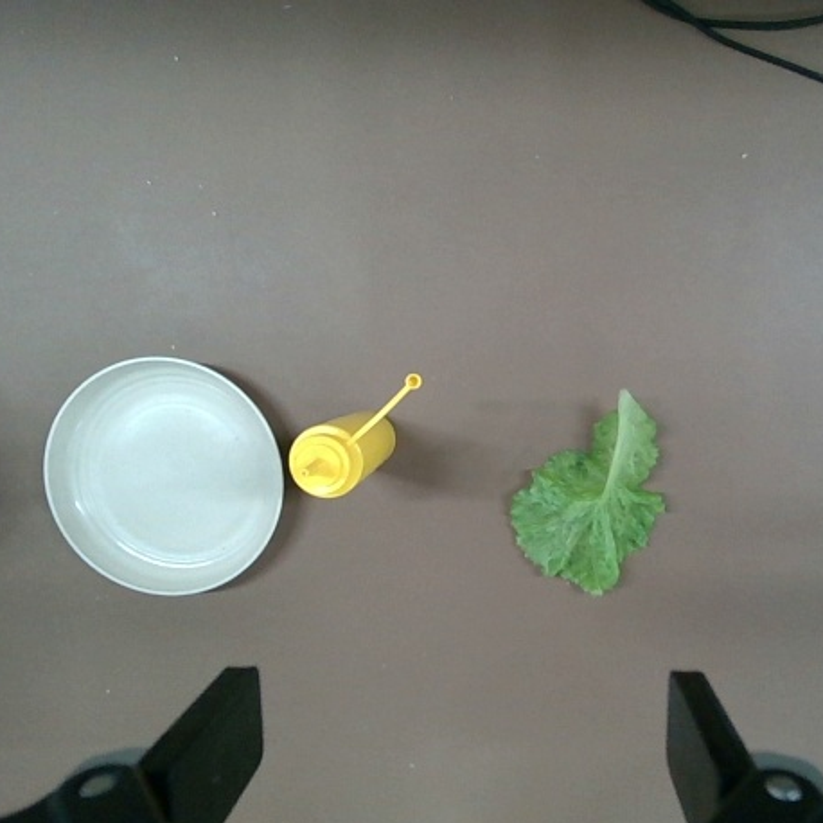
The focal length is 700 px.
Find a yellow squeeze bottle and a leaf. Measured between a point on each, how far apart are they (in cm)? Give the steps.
Yellow squeeze bottle: at (335, 453), depth ≈ 43.2 cm
Leaf: at (586, 513), depth ≈ 57.0 cm
Difference in the image plane ≈ 17.8 cm
Depth difference = 57.0 - 43.2 = 13.8 cm
Distance = √(difference in the image plane² + depth difference²) = √(17.8² + 13.8²) = 22.5 cm
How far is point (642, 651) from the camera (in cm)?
60.3
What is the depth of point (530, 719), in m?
0.611
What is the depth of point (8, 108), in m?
0.557
